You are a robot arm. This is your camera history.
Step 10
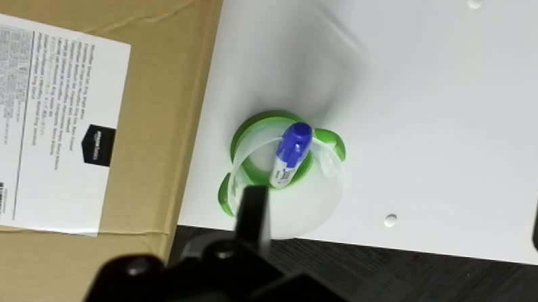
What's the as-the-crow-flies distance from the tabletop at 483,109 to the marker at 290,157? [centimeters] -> ~22.4 cm
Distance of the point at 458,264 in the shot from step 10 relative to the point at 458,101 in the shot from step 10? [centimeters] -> ~104.9 cm
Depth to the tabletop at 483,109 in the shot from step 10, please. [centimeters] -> ~45.7 cm
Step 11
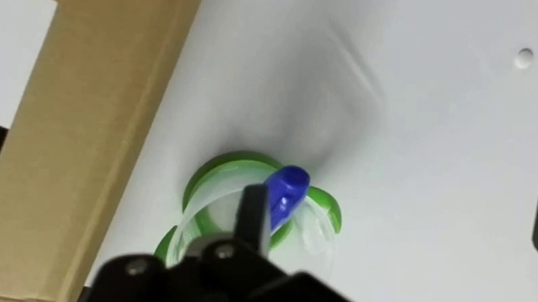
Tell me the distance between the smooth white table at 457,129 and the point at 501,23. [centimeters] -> ~7.6 cm
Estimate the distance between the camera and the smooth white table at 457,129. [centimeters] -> ~33.8 cm
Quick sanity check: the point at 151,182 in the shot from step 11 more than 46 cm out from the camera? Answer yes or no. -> no
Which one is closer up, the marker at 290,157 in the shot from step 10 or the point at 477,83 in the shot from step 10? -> the marker at 290,157 in the shot from step 10
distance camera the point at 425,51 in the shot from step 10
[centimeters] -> ~42.4 cm
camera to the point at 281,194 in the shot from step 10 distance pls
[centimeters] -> ~45.0 cm
